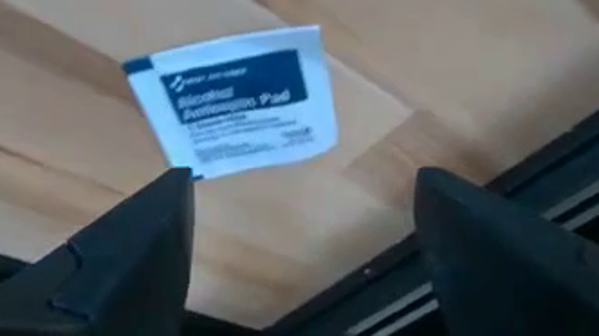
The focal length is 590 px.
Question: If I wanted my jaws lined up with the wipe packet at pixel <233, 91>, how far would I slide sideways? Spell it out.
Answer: eighteen millimetres left

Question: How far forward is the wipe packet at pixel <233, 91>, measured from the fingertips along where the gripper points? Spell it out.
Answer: fifty-five millimetres

